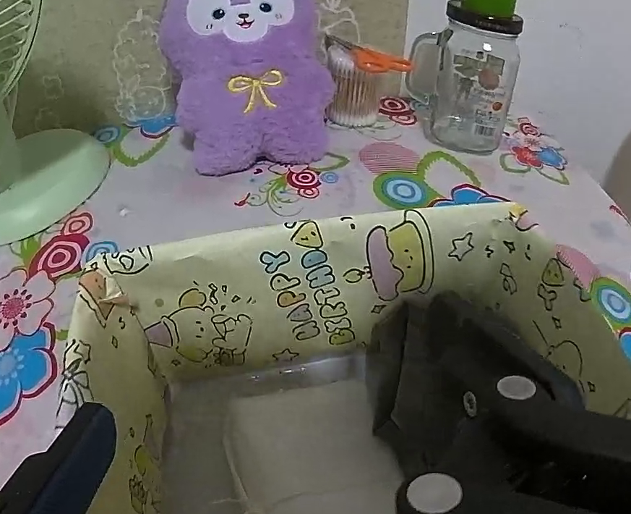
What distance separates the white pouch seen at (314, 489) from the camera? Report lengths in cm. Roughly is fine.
16
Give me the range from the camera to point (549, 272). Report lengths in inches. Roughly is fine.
7
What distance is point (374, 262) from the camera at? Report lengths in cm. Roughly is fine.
19
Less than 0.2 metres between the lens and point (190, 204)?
no
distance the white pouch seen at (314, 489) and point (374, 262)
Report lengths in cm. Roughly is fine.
10
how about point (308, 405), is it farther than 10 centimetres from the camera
yes
